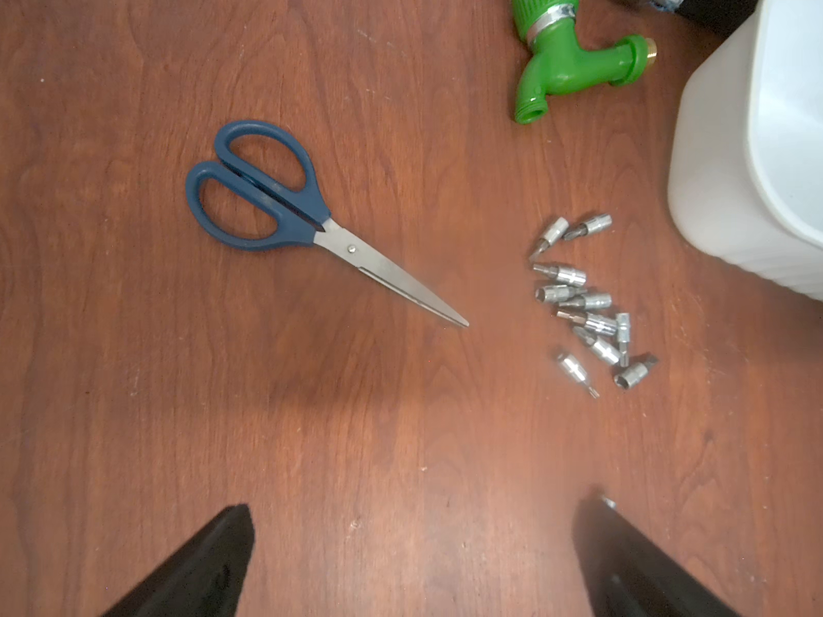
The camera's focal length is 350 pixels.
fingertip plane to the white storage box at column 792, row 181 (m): 0.222
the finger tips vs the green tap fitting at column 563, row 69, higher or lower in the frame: lower
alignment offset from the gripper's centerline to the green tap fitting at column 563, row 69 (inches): 3.6 to the right; 4.7 up
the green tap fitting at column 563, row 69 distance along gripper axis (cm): 19.6
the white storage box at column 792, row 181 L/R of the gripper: right
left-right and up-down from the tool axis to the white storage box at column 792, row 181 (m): 0.293 to the right; 0.055 up
